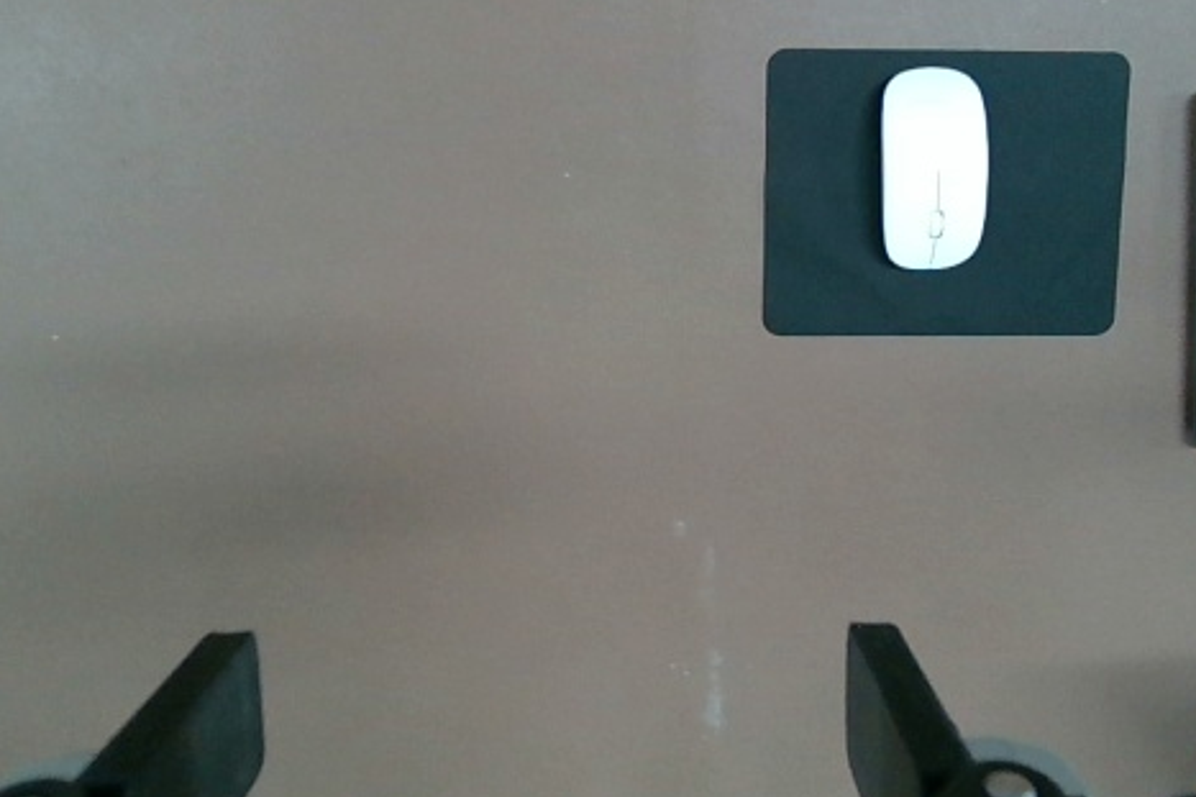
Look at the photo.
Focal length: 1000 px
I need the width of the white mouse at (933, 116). 60 mm wide.
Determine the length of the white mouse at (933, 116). 114 mm.
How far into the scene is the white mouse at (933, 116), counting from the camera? That's 555 mm.
